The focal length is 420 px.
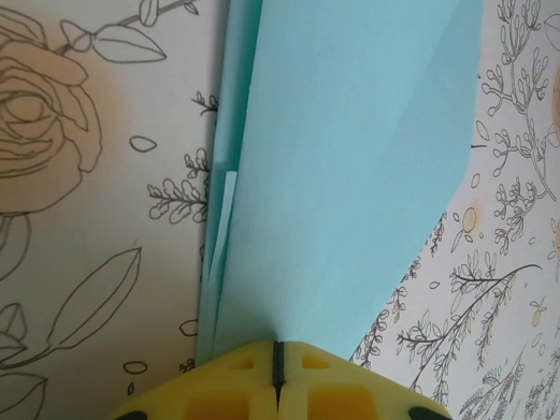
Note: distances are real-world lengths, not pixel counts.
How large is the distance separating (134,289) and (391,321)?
0.265ft

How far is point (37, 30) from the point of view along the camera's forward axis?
6.0cm

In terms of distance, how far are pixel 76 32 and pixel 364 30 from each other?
0.217 feet

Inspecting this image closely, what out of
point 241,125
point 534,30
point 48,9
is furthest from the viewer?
point 534,30

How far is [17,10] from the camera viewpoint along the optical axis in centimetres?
5.8

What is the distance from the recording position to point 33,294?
2.51 inches

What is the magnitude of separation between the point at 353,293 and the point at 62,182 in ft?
0.249

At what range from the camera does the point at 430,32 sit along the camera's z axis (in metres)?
0.122

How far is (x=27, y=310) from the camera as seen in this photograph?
0.063 metres

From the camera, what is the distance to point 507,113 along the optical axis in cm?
15.6

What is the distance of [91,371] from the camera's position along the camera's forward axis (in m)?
0.071

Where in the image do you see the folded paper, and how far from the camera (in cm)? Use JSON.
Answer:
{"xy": [352, 144], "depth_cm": 10.2}

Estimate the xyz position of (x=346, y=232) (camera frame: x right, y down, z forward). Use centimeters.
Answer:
(1.7, 0.6, 10.5)

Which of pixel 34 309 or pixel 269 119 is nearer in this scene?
pixel 34 309

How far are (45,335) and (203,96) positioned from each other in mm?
49

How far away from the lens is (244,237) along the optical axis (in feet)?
0.281

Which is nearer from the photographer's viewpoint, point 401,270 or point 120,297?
point 120,297

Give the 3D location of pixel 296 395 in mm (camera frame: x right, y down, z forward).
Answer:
(3, 30, 67)
